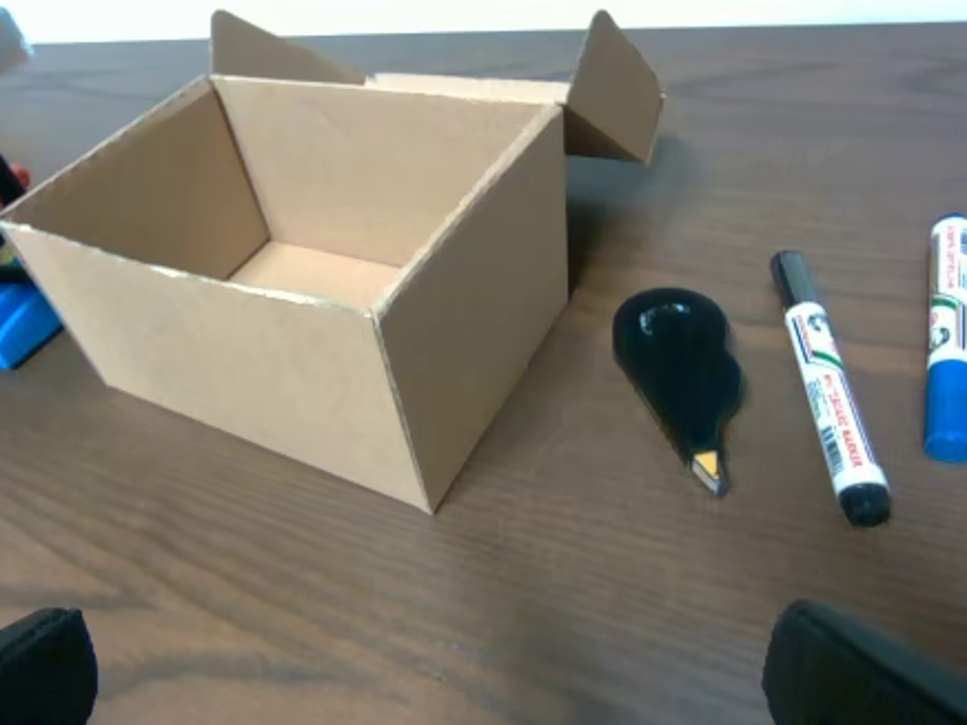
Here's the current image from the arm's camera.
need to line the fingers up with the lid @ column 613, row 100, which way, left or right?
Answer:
Right.
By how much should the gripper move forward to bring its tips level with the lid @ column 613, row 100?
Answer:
~0.253m.
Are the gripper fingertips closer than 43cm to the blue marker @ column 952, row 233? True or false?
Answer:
True.
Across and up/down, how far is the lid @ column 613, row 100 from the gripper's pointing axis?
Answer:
0.079m right and 0.059m up.
